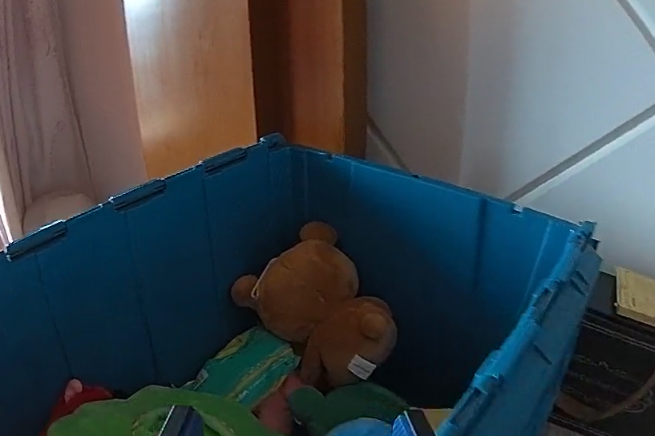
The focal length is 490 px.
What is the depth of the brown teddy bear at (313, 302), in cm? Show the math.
Actual span ≈ 17.2 cm
Edge pixels: (277, 257), (371, 372)
Span in pixels = √((371 − 277)² + (372 − 257)²) = 149 px
Distance from the camera = focal length × actual span ÷ span in pixels = 490 × 17.2 ÷ 149 = 56.6 cm
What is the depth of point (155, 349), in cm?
54.2
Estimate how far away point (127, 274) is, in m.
0.49
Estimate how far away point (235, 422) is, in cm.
44.0
